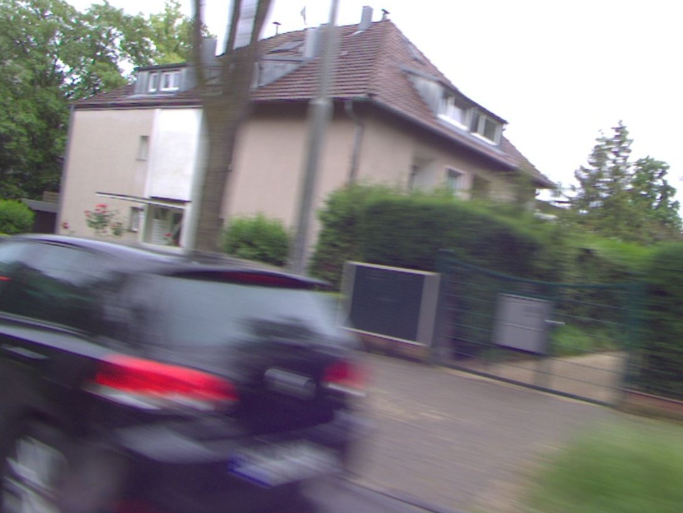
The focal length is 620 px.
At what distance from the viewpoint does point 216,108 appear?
24.9ft

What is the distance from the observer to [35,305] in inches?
138

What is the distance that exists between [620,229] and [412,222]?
55.9 feet

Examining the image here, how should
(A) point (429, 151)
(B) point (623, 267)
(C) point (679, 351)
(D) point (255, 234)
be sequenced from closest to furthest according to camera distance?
(C) point (679, 351) < (B) point (623, 267) < (D) point (255, 234) < (A) point (429, 151)

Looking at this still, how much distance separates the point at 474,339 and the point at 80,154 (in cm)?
2311

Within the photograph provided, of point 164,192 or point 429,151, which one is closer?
point 429,151

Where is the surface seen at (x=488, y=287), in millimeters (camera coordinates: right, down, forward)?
(2415, 488, 9904)

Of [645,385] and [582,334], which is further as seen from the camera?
[582,334]

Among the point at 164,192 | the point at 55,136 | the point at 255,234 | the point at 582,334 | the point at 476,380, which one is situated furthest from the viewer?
the point at 55,136

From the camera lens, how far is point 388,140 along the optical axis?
19.2m

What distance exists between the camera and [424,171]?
21.7 metres

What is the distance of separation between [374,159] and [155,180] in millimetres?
9539

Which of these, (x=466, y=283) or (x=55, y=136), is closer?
(x=466, y=283)

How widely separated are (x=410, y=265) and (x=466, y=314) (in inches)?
51.4

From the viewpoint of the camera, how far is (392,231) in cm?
1066

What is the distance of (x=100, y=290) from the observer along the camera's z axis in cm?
322

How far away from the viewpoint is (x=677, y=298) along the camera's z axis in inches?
280

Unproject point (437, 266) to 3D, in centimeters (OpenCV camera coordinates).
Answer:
(159, 16, 1006)

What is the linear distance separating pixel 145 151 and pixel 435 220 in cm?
1805

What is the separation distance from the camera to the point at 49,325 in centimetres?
333

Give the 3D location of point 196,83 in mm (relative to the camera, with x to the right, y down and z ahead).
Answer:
(-1633, -1914, 7635)

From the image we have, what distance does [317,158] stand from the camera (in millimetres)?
10879

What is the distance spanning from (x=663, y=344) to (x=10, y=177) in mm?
37984
